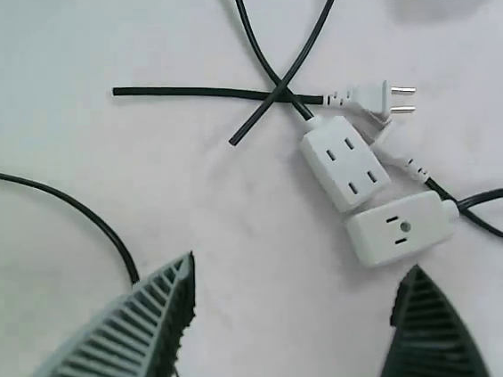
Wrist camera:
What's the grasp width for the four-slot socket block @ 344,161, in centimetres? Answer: The four-slot socket block @ 344,161: about 3.3 cm.
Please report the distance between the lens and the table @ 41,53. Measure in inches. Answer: Estimated at 10.5 in.
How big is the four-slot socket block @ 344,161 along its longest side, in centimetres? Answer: 5.3 cm, roughly.
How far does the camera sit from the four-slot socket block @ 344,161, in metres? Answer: Maybe 0.219 m.
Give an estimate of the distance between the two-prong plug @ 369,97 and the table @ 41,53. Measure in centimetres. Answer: I get 21.0 cm.
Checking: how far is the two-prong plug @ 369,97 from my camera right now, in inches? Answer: Its depth is about 9.2 in.
